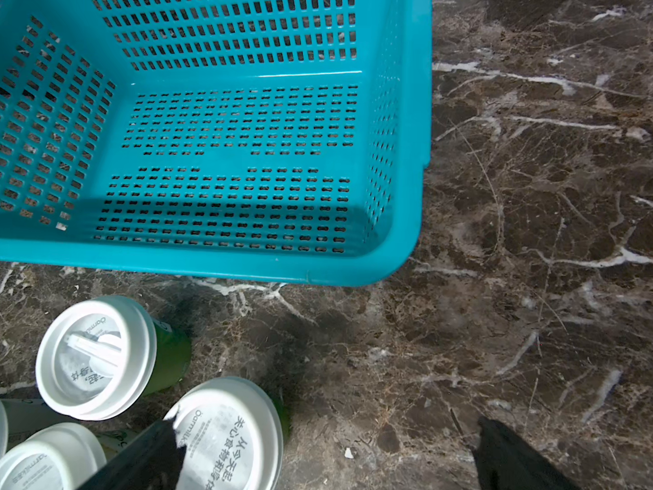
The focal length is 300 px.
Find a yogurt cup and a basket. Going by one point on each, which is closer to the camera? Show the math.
Yogurt cup: pixel (111, 355), depth ~ 19.1 cm
Basket: pixel (195, 129), depth ~ 32.2 cm
Comparison: 19.1 < 32.2
Answer: yogurt cup
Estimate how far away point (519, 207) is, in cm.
24.9
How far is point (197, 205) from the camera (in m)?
0.294
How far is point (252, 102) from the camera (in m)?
0.318
